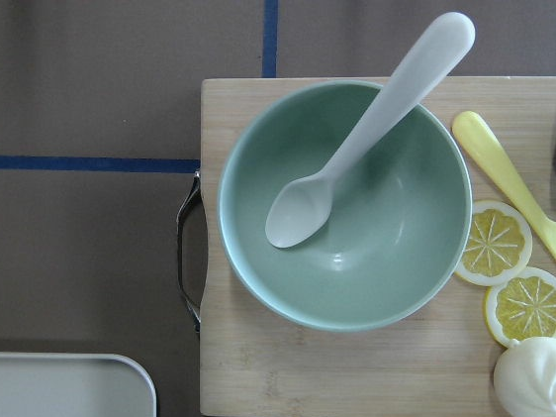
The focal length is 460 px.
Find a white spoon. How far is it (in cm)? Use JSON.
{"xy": [301, 208], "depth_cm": 28.8}
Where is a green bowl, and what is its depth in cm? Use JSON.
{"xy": [387, 250], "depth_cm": 28.5}
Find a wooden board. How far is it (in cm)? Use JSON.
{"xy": [421, 368], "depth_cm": 32.2}
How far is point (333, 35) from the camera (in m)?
0.331
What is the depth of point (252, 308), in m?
0.326
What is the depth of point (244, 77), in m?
0.335
